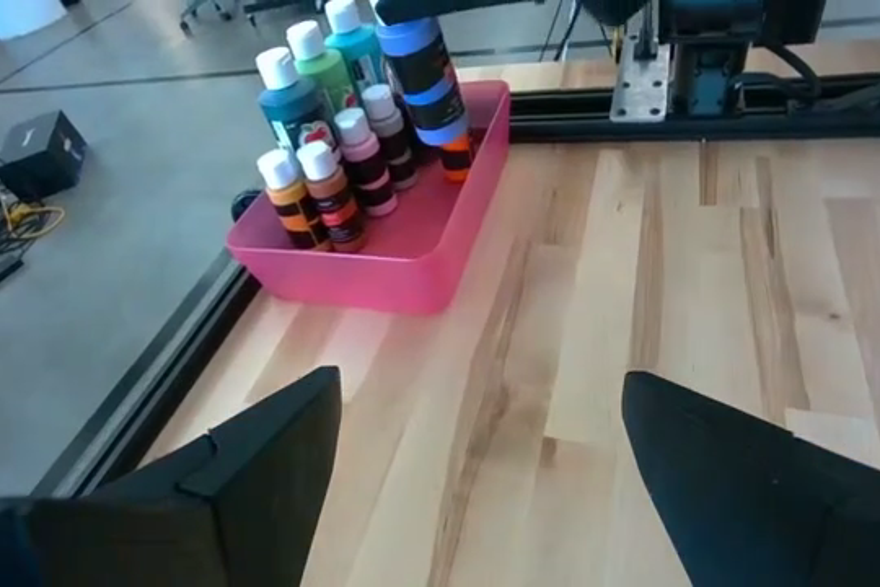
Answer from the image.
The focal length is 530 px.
Operator: If you guide a person sharing the camera's view toward the white cap located at (276, 66) by clock directions, with 12 straight ahead, is it closer to 9 o'clock or 3 o'clock?
Robot: 9 o'clock
Operator: Zoomed in at the top of this image and scrolling down, which of the blue paint bottle located at (352, 39) or the pink paint bottle located at (359, 144) comes into view first?
Robot: the blue paint bottle
Operator: Someone who gets it right says the white cap located at (276, 66) is on which side of the gripper in the camera view, left or right?
Robot: left
